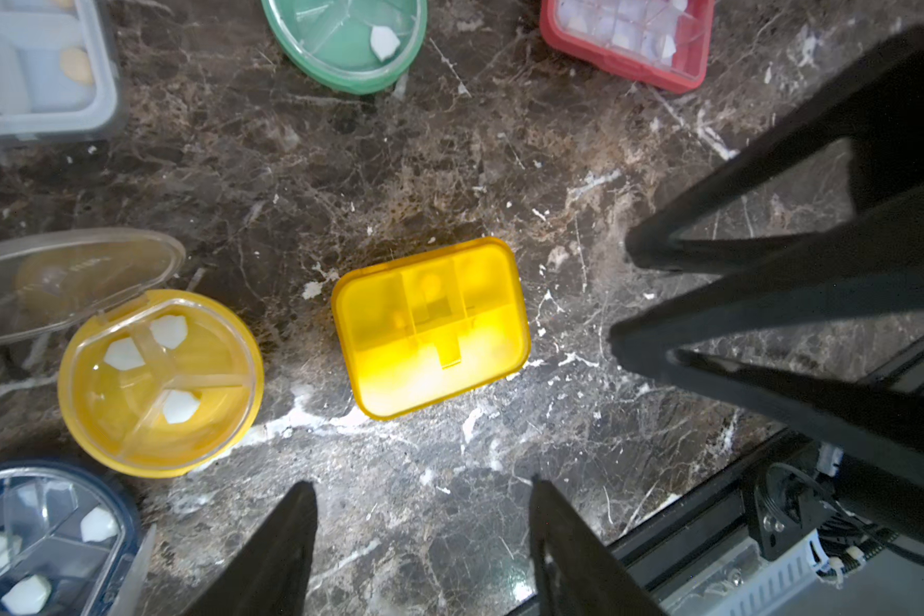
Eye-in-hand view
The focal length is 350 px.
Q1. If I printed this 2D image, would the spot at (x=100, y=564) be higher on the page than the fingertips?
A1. No.

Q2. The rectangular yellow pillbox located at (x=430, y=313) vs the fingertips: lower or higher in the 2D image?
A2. Higher.

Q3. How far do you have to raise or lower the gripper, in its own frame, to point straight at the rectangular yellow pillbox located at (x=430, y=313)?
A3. Up by 5 millimeters.

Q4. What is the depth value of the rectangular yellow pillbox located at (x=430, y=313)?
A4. 175 millimeters.

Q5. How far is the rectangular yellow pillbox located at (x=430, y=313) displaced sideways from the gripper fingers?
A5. Right by 5 millimeters.

